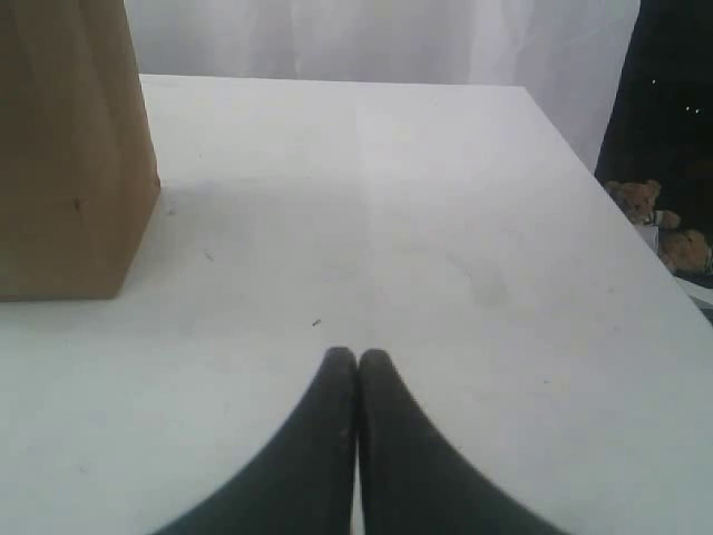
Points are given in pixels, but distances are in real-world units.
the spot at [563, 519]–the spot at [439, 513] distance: 23.2cm
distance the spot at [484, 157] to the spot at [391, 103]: 15.7cm
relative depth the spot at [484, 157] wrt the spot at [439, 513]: 48.6cm
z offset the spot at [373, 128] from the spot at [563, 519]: 33.7cm
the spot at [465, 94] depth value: 68.7cm
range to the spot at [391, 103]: 65.2cm
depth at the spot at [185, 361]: 31.9cm
